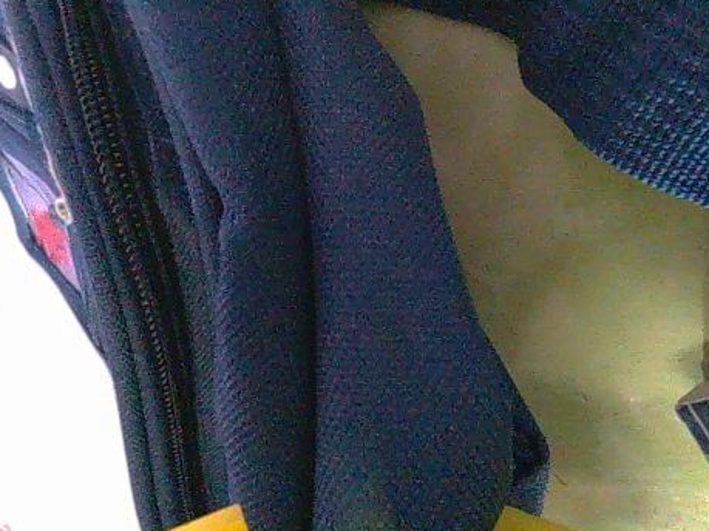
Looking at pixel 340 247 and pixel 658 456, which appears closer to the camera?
pixel 340 247

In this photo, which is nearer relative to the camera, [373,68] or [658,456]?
[373,68]

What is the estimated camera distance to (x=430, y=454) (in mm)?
66

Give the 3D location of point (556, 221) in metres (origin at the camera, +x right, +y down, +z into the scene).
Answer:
(0.042, -0.009, 0.124)

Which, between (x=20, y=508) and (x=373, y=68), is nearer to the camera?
(x=373, y=68)

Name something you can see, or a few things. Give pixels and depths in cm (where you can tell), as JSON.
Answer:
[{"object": "strap", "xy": [686, 87], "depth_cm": 8.4}, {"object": "zip", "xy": [116, 240]}]

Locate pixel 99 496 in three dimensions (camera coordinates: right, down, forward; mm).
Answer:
(-259, 234, 596)

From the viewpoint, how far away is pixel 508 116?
0.407 feet

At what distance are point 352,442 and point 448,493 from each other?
0.012 m

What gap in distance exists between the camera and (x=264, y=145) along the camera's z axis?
0.077m

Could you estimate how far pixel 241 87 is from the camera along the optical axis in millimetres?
78

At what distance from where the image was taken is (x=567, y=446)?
14.6 cm

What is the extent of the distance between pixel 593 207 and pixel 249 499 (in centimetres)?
8.4

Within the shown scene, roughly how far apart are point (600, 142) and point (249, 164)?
0.057m

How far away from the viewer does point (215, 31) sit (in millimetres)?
78

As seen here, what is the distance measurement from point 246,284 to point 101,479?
24.47 inches

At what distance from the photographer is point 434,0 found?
123mm

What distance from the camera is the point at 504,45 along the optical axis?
0.119 metres
